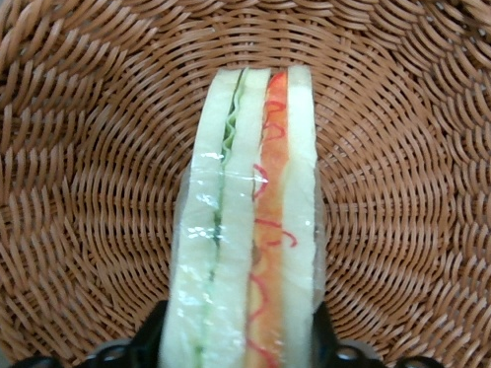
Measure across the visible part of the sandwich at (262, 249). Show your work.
Physical span: about 5.7 cm
Opposite edges: (173, 239), (323, 257)
Span in pixels = sqrt((323 - 173)^2 + (257 - 239)^2) = 151 px
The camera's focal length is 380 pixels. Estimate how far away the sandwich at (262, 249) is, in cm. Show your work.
Distance = focal length * physical span / span in pixels = 380 * 5.7 / 151 = 14.3 cm
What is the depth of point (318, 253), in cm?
14.8
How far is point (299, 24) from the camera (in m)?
0.194
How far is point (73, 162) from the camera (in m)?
0.215
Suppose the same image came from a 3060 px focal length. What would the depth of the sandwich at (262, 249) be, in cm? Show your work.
Distance = focal length * physical span / span in pixels = 3060 * 5.7 / 151 = 115.5 cm
